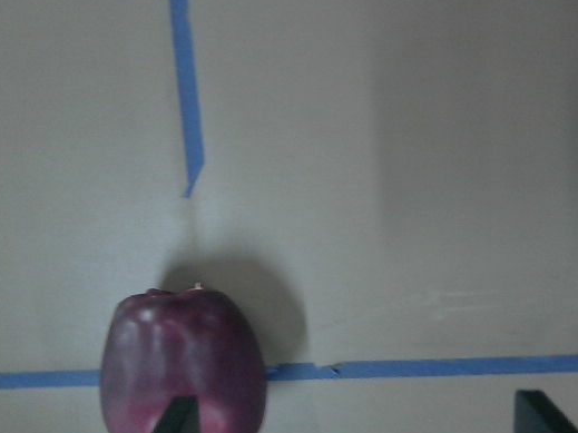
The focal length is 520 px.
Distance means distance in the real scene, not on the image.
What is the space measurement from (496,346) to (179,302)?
16.4 centimetres

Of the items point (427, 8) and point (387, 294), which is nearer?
point (427, 8)

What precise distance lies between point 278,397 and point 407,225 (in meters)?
0.12

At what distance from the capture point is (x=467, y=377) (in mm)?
271

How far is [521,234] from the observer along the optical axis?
10.03 inches

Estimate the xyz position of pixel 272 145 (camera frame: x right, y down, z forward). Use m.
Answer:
(-0.008, -0.036, 0.261)

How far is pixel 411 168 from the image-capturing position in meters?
0.26

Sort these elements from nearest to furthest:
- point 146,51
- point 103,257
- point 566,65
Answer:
point 566,65
point 146,51
point 103,257

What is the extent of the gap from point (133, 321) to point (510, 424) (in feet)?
0.67

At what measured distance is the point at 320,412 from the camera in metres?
0.28

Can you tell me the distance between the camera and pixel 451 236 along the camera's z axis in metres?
0.26

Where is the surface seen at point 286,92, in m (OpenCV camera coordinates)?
(-0.001, -0.061, 0.256)

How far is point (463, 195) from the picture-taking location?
255 millimetres

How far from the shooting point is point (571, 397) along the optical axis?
0.27 metres

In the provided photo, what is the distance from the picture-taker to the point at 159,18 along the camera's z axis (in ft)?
0.84

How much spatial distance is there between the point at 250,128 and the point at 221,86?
2.5 centimetres

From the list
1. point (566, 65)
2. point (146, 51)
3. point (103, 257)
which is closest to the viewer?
point (566, 65)

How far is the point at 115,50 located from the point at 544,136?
21.5cm

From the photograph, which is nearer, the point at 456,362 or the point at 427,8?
the point at 427,8

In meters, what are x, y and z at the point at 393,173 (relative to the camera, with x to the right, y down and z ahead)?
(0.052, -0.022, 0.257)

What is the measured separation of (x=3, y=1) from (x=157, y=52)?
0.267ft

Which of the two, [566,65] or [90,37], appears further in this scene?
[90,37]

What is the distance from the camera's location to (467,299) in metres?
0.26
